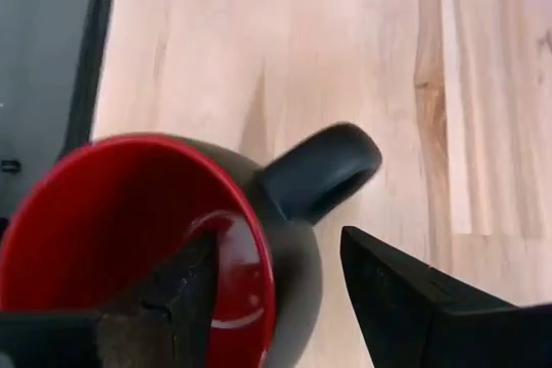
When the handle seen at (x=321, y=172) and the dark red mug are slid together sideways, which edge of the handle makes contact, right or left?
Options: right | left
left
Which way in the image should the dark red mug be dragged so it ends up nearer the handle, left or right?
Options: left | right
right
